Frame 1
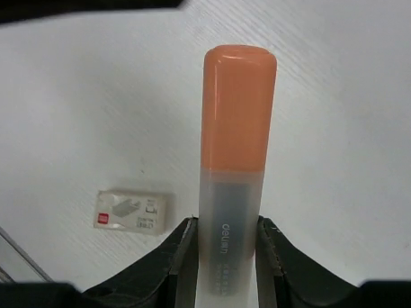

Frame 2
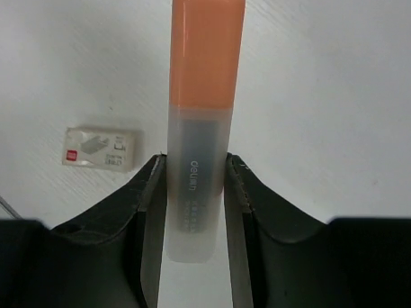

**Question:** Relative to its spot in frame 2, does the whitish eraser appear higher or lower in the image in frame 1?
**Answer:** lower

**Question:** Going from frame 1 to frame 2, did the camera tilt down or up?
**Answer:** down

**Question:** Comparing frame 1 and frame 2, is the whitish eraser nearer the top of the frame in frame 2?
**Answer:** yes

